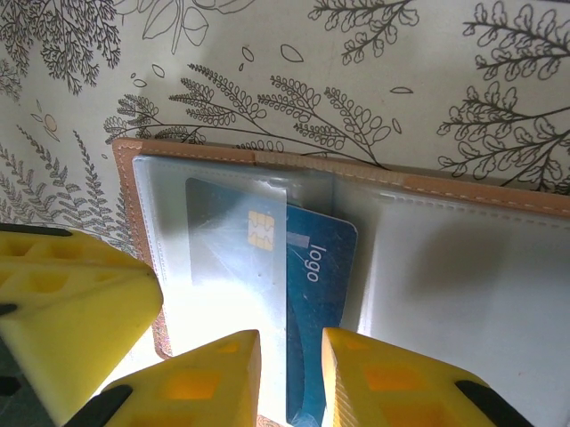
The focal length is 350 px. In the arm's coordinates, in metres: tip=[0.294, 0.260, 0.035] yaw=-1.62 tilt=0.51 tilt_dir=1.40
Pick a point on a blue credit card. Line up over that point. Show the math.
Blue credit card: at (321, 240)
Spot straight below the gripper: (315, 314)
Error right in the picture ≈ 0.002 m
Error up in the picture ≈ 0.025 m
Picture right, in the arm's axes = (cos(yaw), sin(yaw)) = (cos(-1.62), sin(-1.62)) = (-0.049, -0.999)
Picture up, in the arm's axes = (-sin(yaw), cos(yaw)) = (0.999, -0.049)
Move = error right × picture right + error up × picture up = 0.002 × (-0.049, -0.999) + 0.025 × (0.999, -0.049) = (0.025, -0.003) m
Target = tip + move = (0.294, 0.260) + (0.025, -0.003) = (0.319, 0.257) m
Distance to move = √(0.025² + (-0.003)²) = 0.025 m
Lined up already (within 0.02 m)? 0.025 ≥ 0.02, so no
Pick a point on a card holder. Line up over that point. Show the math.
Card holder: at (460, 280)
Spot straight below the gripper: (315, 314)
Error right in the picture ≈ 0.037 m
Error up in the picture ≈ 0.019 m
Picture right, in the arm's axes = (cos(yaw), sin(yaw)) = (cos(-1.62), sin(-1.62)) = (-0.049, -0.999)
Picture up, in the arm's axes = (-sin(yaw), cos(yaw)) = (0.999, -0.049)
Move = error right × picture right + error up × picture up = 0.037 × (-0.049, -0.999) + 0.019 × (0.999, -0.049) = (0.017, -0.038) m
Target = tip + move = (0.294, 0.260) + (0.017, -0.038) = (0.311, 0.222) m
Distance to move = √(0.017² + (-0.038)²) = 0.042 m
Lined up already (within 0.02 m)? 0.042 ≥ 0.02, so no
